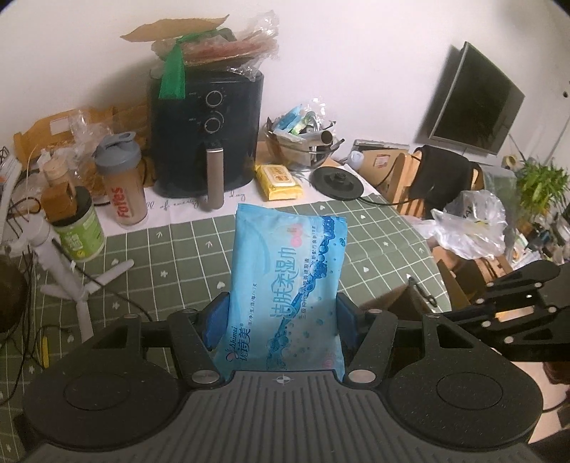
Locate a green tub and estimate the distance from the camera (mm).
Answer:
(80,232), 369 mm

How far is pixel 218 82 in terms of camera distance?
41.1cm

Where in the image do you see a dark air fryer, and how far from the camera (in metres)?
[207, 135], 0.475 metres

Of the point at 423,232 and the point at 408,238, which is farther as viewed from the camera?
the point at 423,232

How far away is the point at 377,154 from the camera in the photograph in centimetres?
114.0

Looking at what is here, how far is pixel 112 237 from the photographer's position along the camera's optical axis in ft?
1.541

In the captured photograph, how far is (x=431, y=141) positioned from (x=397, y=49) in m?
0.616

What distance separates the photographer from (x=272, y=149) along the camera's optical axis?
2.272 ft

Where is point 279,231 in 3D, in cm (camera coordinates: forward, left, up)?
(14.8, 0.2, 0.3)

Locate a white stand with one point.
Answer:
(68,271)

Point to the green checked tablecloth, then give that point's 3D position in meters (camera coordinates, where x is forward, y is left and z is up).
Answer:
(374,242), at (0.590, -0.215, -0.013)

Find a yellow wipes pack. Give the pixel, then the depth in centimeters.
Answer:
[280,182], 62.8 centimeters

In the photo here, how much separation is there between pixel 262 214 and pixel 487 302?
0.648 ft

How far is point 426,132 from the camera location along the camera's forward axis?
3.908ft

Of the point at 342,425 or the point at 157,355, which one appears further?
the point at 157,355

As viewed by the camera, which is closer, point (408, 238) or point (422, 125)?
point (408, 238)

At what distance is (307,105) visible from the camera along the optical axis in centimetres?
74.7

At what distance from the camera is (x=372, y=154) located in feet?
3.686

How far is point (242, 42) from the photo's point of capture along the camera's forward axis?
346 millimetres

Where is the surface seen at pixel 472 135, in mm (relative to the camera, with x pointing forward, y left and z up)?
(1172, -1115, 598)

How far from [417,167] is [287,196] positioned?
0.424 m

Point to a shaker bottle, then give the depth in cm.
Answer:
(123, 182), 40.5 cm

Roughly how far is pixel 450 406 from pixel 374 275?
0.505 m
